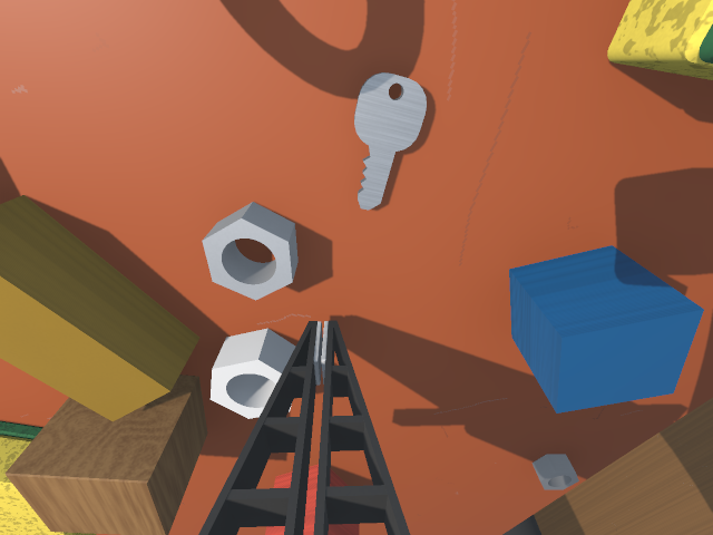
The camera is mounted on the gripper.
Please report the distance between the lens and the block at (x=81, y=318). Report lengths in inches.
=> About 4.0 in.
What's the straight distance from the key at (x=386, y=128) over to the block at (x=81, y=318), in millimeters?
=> About 108 mm.
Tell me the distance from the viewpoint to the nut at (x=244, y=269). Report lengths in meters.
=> About 0.111 m.
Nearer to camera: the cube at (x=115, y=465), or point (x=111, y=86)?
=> Point (x=111, y=86).
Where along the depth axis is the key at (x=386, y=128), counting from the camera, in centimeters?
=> About 9.1 cm.
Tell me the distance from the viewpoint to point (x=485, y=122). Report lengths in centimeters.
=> About 9.4 cm.
